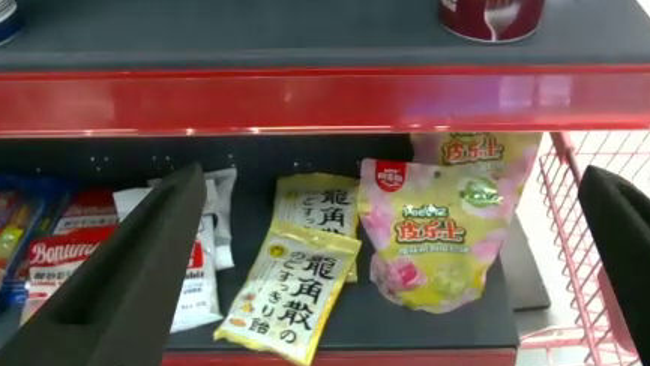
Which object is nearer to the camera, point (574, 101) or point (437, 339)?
point (574, 101)

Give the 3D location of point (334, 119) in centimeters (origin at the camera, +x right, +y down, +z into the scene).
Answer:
(0.6, -3.8, 30.5)

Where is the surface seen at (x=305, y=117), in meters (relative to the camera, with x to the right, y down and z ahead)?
(-0.011, -0.039, 0.306)

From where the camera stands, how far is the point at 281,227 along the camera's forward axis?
0.713 meters

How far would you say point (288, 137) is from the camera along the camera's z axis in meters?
0.753

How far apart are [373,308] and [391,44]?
1.394 ft

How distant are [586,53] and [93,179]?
2.456 ft

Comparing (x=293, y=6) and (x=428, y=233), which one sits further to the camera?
(x=428, y=233)

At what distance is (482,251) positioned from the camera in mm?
556

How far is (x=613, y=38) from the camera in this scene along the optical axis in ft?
0.957

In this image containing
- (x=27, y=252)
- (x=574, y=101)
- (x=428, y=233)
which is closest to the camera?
(x=574, y=101)

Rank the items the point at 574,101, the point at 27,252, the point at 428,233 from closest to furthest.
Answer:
the point at 574,101 → the point at 428,233 → the point at 27,252

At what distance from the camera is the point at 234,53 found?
0.970ft

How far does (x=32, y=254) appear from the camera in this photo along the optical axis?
0.693 m

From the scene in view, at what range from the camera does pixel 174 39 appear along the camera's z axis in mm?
311

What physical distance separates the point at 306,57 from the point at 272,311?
40.4 centimetres

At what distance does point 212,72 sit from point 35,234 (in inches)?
22.77

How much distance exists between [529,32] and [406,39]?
0.247 feet

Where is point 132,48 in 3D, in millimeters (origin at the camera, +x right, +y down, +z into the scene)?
(-113, -79, 305)

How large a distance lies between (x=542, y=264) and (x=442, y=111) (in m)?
0.987

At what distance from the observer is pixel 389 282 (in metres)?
0.611

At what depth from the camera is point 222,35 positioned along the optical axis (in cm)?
31.1
